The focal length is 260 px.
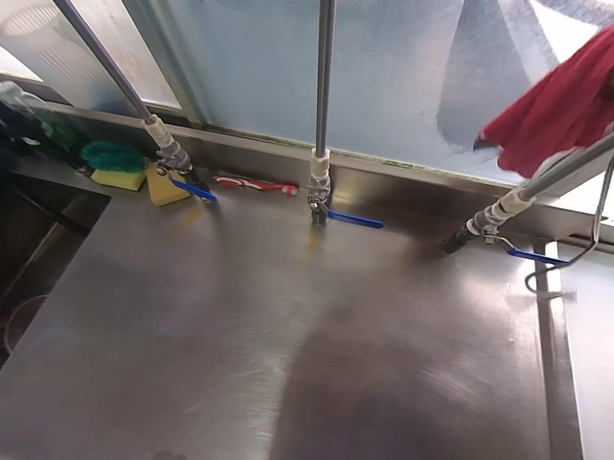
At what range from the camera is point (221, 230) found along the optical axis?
57.8cm

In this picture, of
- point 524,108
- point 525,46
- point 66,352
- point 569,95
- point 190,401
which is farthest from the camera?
point 525,46

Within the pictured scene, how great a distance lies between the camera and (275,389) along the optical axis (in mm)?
413

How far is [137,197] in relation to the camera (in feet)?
2.080

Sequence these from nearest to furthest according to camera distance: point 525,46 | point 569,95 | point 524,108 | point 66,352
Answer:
1. point 569,95
2. point 524,108
3. point 66,352
4. point 525,46

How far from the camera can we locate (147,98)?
59.6cm

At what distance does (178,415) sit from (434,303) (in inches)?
18.27

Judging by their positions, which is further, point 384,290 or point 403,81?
point 384,290

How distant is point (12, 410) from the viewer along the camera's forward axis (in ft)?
1.343

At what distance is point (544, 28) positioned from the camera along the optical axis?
113.4 cm

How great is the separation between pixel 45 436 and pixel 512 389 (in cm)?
72.5

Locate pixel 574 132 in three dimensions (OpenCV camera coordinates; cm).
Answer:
(35.1, -12.8, 34.1)

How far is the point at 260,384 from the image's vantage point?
16.51 inches

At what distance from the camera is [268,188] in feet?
1.843

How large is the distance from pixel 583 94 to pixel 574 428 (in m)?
0.452

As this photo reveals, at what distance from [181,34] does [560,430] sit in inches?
33.08

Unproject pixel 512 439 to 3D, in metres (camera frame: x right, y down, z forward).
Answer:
(0.301, 0.306, 0.380)

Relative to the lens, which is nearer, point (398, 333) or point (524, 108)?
point (524, 108)

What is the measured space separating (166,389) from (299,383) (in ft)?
0.743

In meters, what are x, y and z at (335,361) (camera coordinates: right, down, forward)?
(0.048, 0.220, 0.433)

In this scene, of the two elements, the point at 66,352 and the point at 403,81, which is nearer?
the point at 403,81

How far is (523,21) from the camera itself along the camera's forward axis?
119.2 cm

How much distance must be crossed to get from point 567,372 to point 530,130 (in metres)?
0.372
